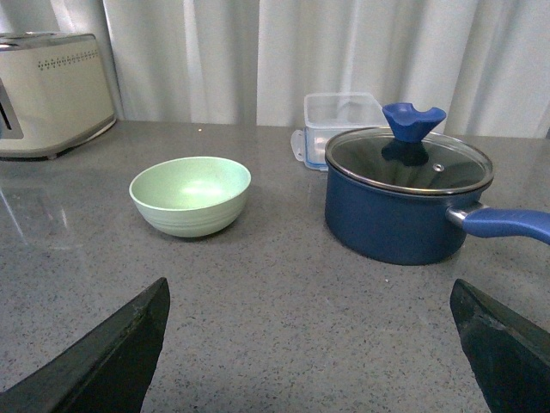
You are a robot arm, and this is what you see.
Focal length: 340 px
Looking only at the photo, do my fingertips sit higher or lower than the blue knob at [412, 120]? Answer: lower
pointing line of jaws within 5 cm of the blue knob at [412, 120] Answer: no
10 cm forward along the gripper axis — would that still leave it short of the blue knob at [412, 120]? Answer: yes
